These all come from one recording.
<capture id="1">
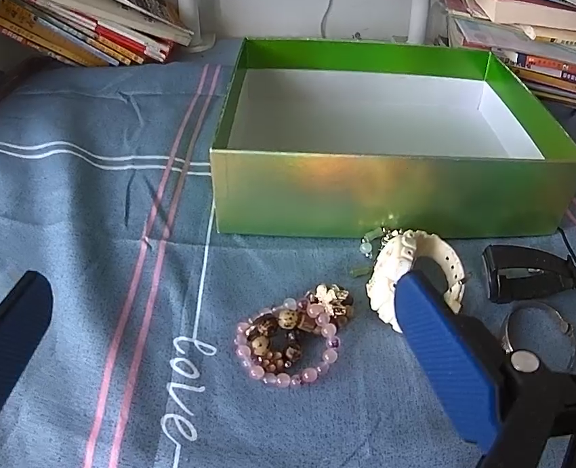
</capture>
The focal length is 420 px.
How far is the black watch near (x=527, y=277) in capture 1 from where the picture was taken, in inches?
around 10.2 in
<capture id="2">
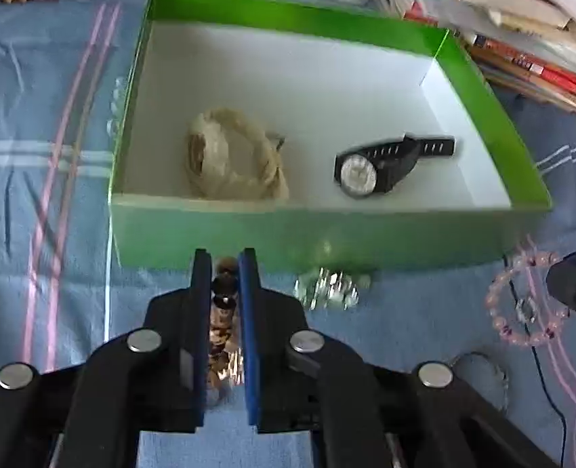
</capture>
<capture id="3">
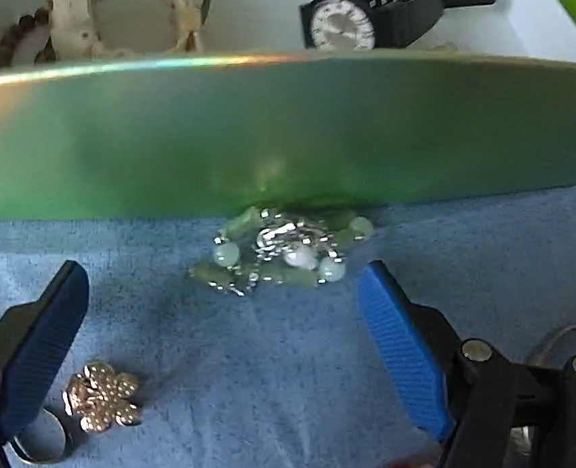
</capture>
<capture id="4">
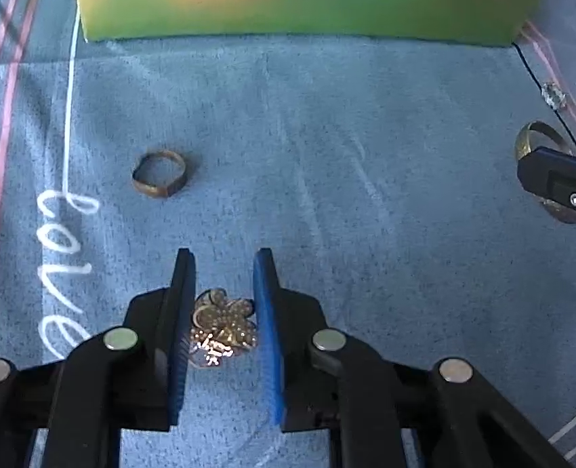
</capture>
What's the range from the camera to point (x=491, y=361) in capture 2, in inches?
around 10.2 in
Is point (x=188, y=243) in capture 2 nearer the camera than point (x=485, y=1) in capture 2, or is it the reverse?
point (x=188, y=243) in capture 2
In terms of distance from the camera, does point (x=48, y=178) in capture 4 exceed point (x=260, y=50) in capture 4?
no
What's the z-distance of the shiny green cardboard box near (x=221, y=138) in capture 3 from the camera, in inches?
around 3.5 in
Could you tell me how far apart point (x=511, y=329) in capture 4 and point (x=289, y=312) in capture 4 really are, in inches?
around 4.7 in
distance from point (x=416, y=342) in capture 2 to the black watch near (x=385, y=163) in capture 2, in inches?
around 5.0 in
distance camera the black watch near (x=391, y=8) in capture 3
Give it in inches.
around 5.5 in
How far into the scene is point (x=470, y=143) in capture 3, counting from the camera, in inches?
around 4.2 in
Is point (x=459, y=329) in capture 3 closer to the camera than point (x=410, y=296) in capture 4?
yes
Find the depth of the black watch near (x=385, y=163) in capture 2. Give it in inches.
around 11.4 in
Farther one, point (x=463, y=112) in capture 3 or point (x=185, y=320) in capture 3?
point (x=185, y=320) in capture 3
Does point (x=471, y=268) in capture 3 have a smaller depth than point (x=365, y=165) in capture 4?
yes
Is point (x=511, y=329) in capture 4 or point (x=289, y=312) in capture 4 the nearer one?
point (x=289, y=312) in capture 4
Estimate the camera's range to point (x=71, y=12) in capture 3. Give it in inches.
around 4.4 in
